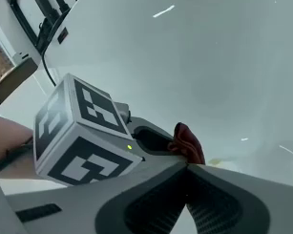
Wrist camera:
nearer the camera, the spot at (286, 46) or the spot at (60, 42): The spot at (286, 46)
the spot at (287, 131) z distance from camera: 17 cm
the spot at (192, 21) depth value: 20 cm
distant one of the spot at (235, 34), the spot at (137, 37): The spot at (137, 37)
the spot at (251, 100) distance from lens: 21 cm
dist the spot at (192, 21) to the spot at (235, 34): 8 cm
